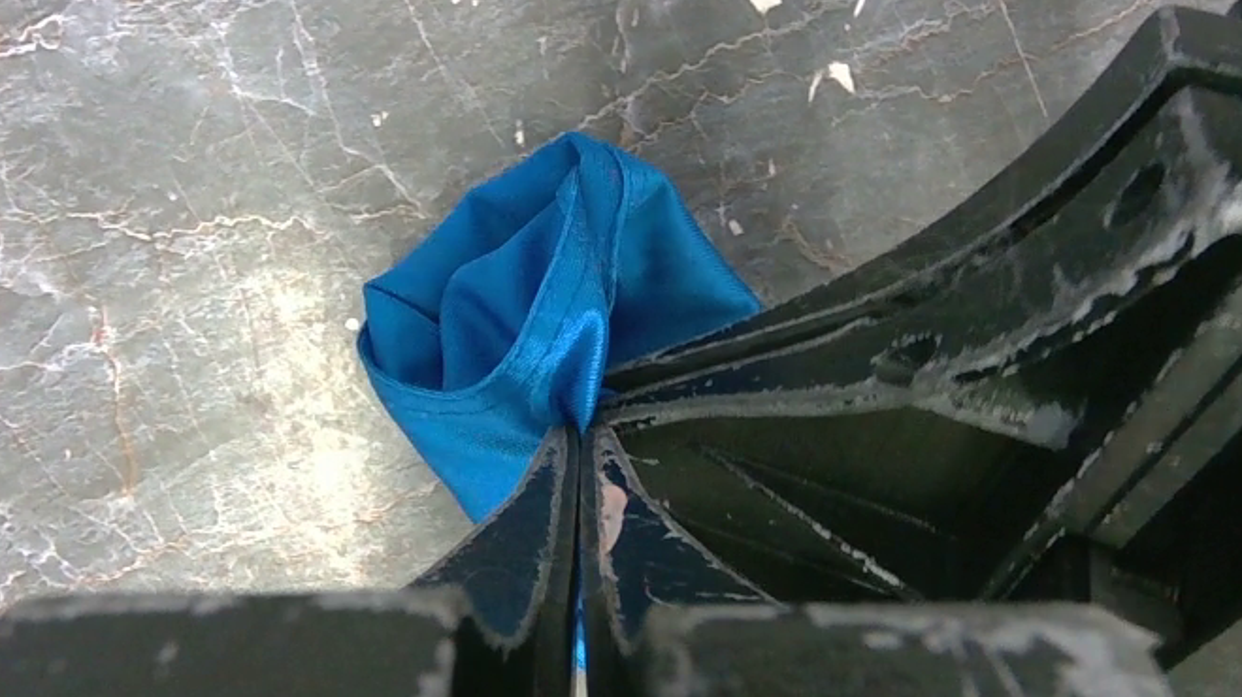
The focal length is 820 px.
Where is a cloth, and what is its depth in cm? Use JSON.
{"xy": [570, 275], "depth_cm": 13.8}
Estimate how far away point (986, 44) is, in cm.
19.0
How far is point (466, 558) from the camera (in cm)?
9.0
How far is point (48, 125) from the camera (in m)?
0.165
